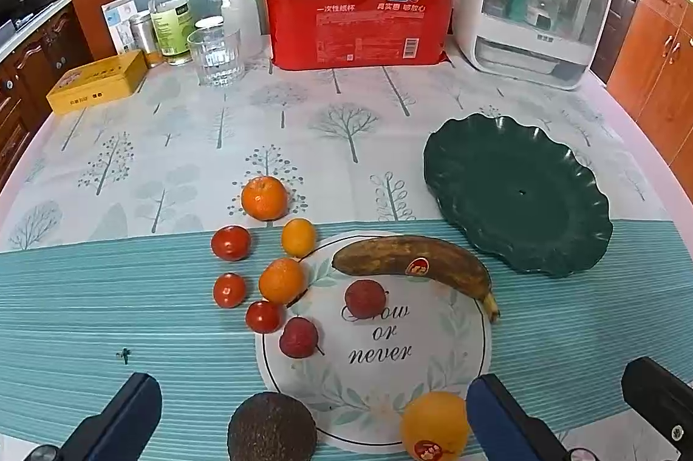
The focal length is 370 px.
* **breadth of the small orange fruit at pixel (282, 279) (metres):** 0.034
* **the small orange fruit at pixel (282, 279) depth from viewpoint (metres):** 0.303
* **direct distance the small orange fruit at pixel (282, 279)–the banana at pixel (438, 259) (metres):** 0.133
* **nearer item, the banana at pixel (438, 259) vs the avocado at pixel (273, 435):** avocado
